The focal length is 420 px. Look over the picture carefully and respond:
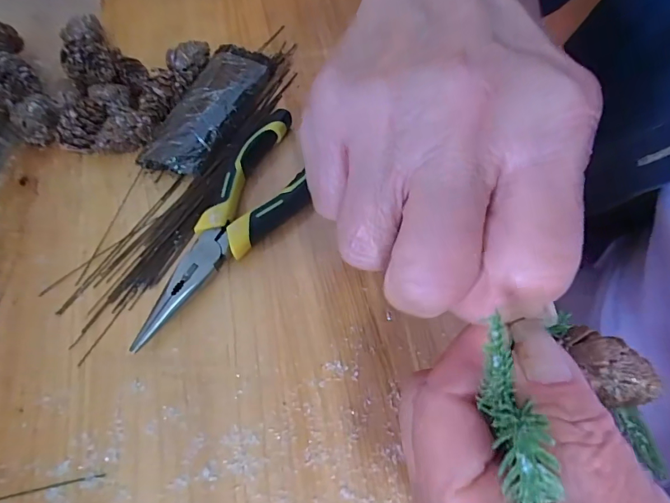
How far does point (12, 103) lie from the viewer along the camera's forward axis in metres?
0.257

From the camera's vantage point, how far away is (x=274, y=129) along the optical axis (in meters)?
0.261

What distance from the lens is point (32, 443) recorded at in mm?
197

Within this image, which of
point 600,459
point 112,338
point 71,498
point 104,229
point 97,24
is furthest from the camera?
point 97,24

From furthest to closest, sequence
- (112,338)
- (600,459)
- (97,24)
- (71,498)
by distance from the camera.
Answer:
1. (97,24)
2. (112,338)
3. (71,498)
4. (600,459)

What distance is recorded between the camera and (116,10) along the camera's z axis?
32.6 cm

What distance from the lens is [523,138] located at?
10.0cm

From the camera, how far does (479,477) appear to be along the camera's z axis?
0.335 feet

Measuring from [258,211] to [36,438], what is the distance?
0.501ft

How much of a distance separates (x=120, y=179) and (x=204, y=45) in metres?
0.112

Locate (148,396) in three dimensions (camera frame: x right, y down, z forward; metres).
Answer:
(-0.092, 0.072, 0.205)

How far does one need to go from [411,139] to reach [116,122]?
0.698ft

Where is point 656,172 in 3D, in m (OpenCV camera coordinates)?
(0.155, -0.038, 0.201)

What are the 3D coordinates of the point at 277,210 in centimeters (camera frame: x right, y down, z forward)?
(-3.3, -2.3, 23.6)

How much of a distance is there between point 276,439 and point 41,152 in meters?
0.233

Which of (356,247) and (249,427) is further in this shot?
(249,427)

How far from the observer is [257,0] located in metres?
0.333

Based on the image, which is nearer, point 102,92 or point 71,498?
point 71,498

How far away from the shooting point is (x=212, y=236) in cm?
22.8

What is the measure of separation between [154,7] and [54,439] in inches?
12.25

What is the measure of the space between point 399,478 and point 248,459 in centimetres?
7.0

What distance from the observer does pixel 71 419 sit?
7.94 inches

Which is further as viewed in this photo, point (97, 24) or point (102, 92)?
point (97, 24)
